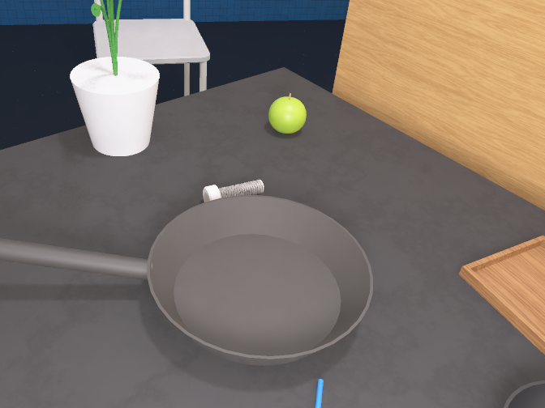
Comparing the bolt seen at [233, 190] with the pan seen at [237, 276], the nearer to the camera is the pan.
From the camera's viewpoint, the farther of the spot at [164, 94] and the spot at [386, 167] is the spot at [164, 94].
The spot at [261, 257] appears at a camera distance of 637 mm.
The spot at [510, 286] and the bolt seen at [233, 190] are 360 mm apart.
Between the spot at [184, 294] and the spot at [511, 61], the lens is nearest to the spot at [184, 294].
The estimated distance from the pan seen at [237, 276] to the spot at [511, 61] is 637 mm.
